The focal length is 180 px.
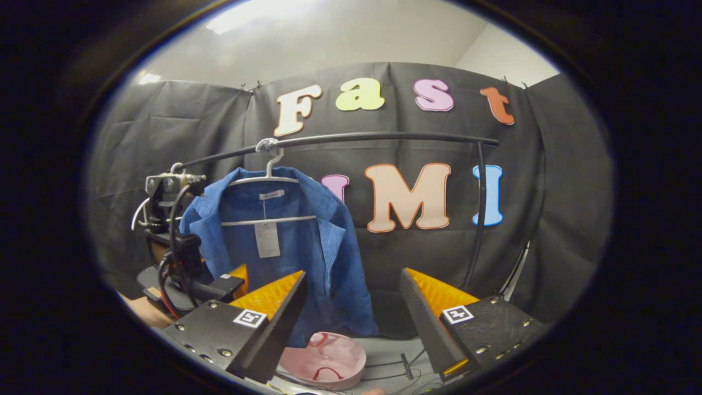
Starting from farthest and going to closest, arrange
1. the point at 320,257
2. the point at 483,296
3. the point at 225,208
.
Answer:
1. the point at 483,296
2. the point at 320,257
3. the point at 225,208

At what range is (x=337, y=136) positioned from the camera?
1.082 feet

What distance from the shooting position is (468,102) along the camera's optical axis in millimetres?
583

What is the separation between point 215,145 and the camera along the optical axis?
65.1 centimetres

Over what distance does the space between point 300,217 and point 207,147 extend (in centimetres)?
74.4

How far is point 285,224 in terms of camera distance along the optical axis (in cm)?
35.1

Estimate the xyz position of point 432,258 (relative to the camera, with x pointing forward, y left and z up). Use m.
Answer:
(0.680, -0.354, -0.283)

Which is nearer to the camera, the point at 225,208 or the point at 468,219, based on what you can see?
the point at 225,208

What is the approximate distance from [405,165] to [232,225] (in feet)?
2.095

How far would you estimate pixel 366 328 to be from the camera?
0.436 m

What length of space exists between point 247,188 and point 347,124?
23.63 inches

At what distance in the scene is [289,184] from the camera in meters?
0.355

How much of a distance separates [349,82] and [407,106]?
0.360 metres

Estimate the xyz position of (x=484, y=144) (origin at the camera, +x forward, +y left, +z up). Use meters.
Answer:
(0.307, -0.316, 0.157)

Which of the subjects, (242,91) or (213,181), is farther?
(242,91)

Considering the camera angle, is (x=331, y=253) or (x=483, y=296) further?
(x=483, y=296)

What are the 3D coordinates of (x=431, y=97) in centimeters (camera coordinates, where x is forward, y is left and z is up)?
(63.7, -38.4, 57.3)

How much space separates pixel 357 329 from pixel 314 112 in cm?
107.4

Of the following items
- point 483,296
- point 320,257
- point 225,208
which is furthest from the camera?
point 483,296

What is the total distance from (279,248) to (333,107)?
76.3cm

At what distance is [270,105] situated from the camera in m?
0.803

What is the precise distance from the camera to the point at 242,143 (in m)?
0.797

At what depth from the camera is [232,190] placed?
0.912 ft
